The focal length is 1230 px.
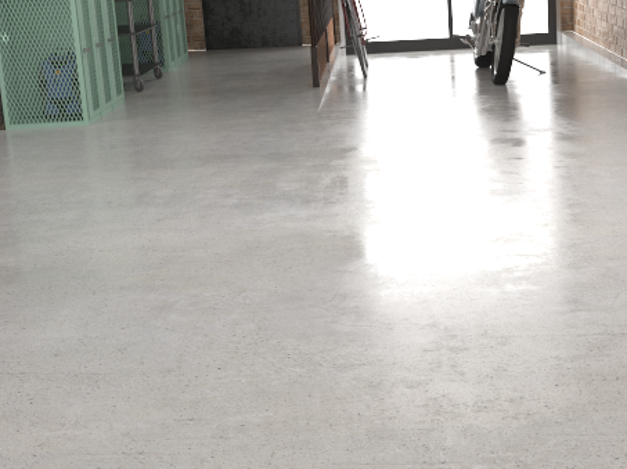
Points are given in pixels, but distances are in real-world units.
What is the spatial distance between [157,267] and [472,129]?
9.76 feet

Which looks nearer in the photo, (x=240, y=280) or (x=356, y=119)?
(x=240, y=280)

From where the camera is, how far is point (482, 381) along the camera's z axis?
3.13 metres

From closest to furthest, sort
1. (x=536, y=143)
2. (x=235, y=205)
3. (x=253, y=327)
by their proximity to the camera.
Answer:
(x=253, y=327)
(x=235, y=205)
(x=536, y=143)

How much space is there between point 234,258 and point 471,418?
1.80 metres

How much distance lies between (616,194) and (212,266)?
178cm

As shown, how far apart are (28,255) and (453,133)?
2.85 m

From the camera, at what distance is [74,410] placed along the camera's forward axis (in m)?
3.19

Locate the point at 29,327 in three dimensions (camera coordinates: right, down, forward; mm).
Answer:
(-863, 284, 3912)

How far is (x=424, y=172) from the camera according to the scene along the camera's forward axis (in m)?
5.85

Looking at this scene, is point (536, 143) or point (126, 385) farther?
point (536, 143)

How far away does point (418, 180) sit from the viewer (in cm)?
567

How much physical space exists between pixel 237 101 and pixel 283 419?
19.6 ft

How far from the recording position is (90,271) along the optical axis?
4.50 meters

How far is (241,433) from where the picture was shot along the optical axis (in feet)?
9.65

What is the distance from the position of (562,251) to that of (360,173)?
1802mm

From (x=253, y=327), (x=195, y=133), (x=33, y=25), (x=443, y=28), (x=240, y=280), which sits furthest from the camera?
(x=443, y=28)

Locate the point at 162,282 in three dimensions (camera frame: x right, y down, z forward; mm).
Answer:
(-508, 164, 4287)

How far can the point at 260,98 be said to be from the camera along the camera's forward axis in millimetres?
8869

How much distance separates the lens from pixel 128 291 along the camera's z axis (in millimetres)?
4217

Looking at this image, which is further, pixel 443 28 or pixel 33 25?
pixel 443 28

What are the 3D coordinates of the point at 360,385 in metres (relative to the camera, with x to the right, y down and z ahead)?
(0.12, 0.39, 3.18)

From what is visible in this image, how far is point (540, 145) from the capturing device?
6322mm
